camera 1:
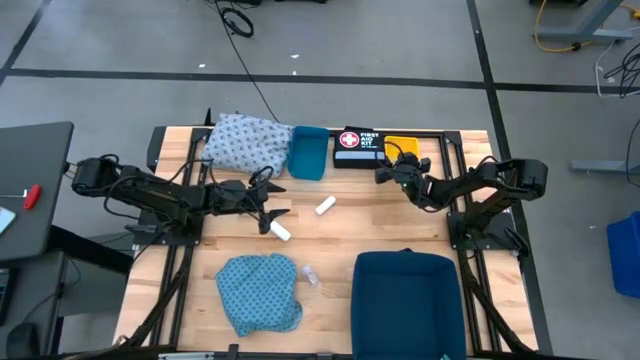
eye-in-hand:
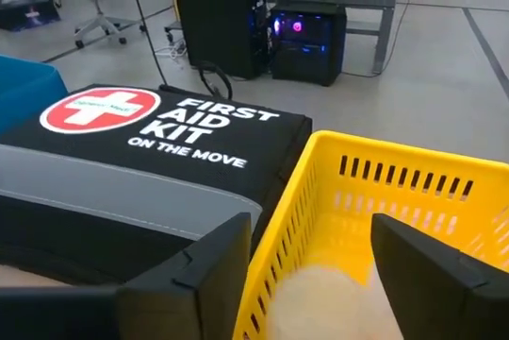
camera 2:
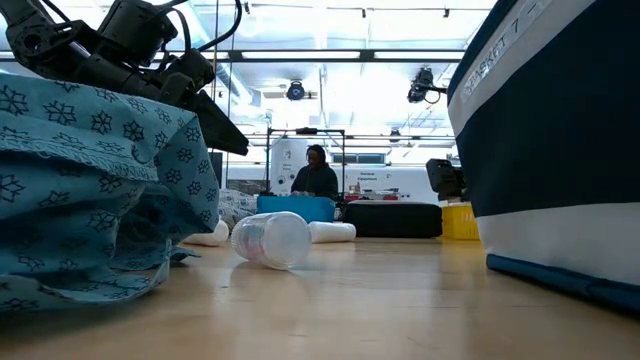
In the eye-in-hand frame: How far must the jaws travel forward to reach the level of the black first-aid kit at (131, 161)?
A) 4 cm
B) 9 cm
A
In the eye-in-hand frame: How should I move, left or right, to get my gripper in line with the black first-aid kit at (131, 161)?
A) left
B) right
A
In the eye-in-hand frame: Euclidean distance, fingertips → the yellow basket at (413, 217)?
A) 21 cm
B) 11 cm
B
